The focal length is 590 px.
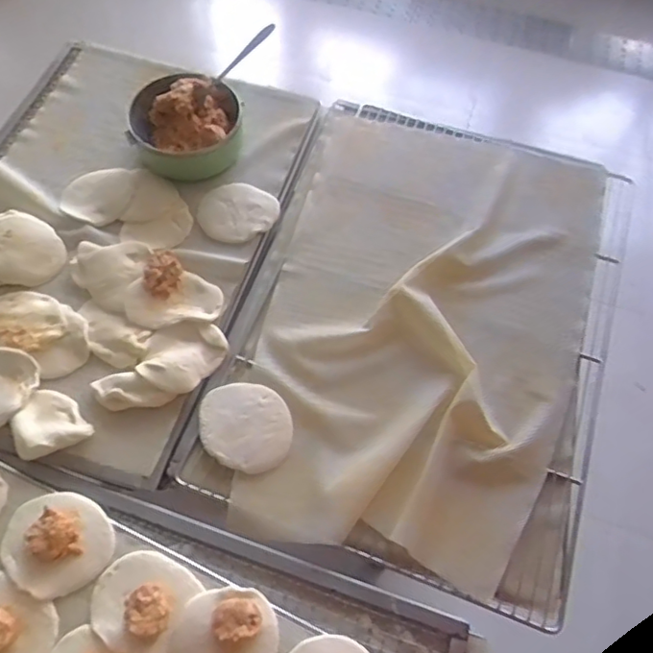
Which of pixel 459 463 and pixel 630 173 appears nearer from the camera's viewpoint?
pixel 459 463

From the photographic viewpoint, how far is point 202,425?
62.3cm

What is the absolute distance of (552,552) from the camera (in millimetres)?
578

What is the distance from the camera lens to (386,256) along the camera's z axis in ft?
2.428

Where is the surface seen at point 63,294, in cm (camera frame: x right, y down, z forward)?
(-31.0, -3.8, 69.7)

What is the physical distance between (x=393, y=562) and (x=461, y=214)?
43.9 cm

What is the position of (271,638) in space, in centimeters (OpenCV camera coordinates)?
(-4.9, 27.9, 52.9)

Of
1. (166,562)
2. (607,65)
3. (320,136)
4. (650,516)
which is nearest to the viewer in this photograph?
(166,562)

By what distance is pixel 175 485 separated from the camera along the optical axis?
0.603 metres

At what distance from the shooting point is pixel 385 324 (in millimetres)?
669

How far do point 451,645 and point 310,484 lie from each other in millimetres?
194

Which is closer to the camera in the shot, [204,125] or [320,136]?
[204,125]

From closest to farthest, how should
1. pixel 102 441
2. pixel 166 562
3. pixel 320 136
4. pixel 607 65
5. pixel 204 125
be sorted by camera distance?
pixel 166 562, pixel 102 441, pixel 204 125, pixel 320 136, pixel 607 65

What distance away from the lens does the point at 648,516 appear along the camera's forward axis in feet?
4.786

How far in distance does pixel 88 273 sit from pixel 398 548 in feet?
1.533

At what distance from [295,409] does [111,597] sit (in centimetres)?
24.7

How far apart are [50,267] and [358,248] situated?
378 millimetres

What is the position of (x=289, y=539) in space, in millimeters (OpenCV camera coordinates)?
(-36, 209, 581)

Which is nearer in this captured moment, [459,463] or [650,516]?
[459,463]

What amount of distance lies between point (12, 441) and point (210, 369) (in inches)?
8.35

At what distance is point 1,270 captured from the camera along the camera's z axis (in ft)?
2.289

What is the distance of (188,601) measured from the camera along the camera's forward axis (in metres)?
0.536

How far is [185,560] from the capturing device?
56.6 centimetres
